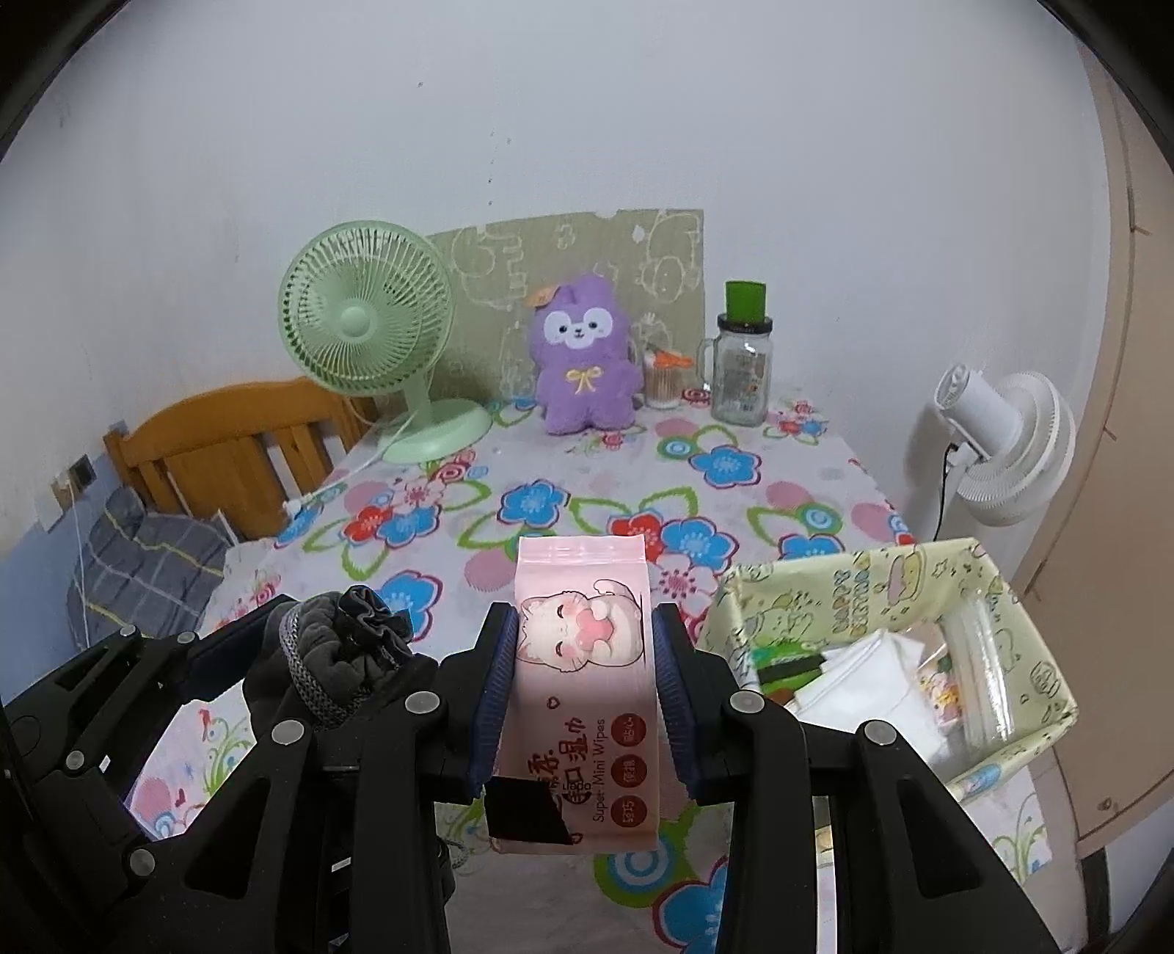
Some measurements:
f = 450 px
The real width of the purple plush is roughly 12cm.
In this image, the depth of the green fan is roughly 41cm.
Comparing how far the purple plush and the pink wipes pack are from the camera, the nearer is the pink wipes pack.
